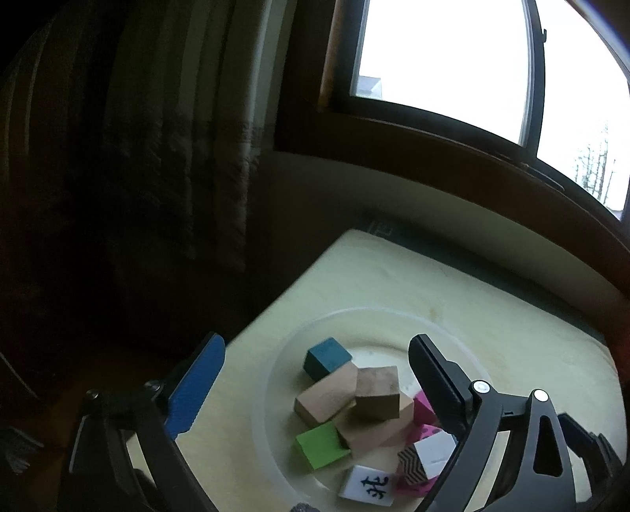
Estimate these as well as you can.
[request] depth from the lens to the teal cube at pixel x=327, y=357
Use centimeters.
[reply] 18.3
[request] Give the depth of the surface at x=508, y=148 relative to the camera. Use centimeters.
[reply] 39.3
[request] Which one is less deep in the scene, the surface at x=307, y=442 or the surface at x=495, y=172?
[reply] surface at x=307, y=442
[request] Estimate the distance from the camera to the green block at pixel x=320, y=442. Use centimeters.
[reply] 12.5
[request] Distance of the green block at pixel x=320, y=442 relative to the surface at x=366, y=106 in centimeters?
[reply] 65.4
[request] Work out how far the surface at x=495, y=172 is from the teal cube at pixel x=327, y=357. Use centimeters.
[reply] 47.7
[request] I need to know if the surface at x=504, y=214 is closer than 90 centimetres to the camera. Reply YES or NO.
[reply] YES.
